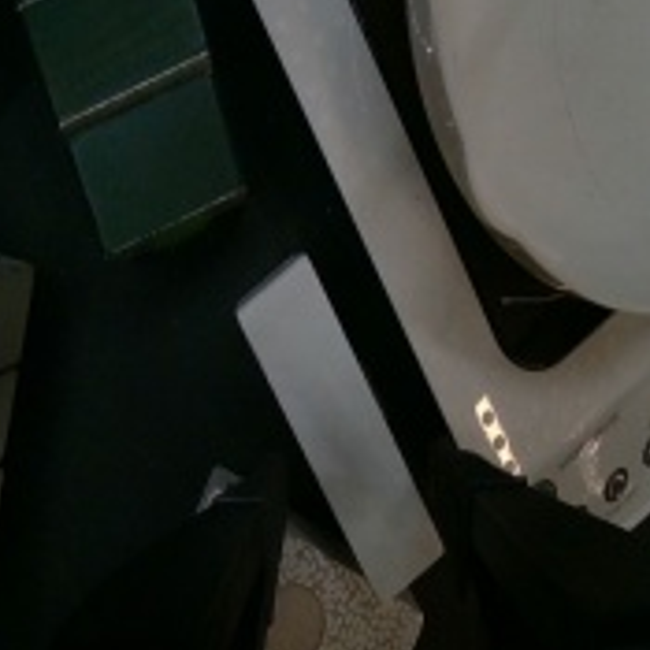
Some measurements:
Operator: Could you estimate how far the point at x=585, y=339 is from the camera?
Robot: 15.9 centimeters.
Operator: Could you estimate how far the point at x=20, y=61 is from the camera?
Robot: 15.7 centimeters.
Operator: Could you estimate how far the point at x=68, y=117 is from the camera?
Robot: 12.8 centimeters.
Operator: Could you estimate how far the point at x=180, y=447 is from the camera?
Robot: 17.0 centimeters.
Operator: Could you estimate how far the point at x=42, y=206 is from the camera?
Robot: 16.0 centimeters.
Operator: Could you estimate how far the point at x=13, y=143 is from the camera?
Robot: 15.8 centimeters.
